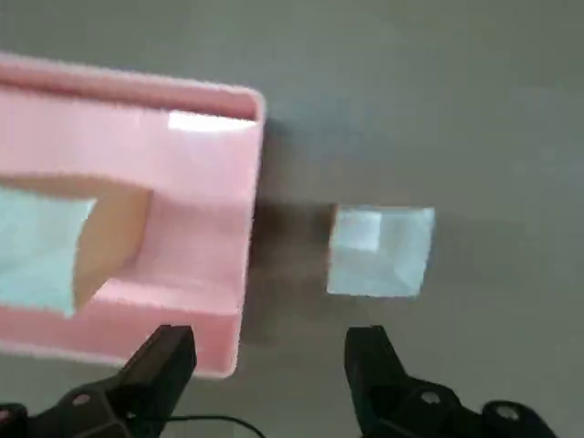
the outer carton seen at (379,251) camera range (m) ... 0.27
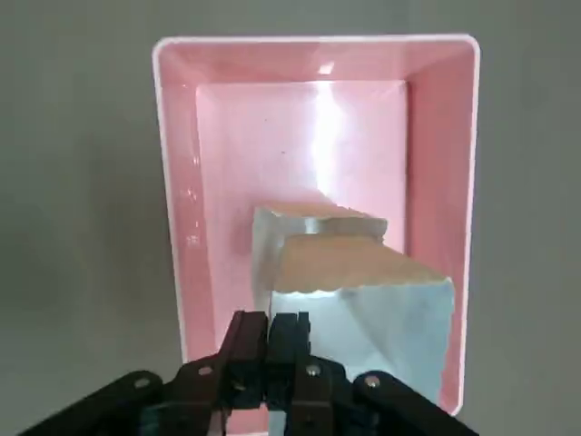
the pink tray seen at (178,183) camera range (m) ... 0.28
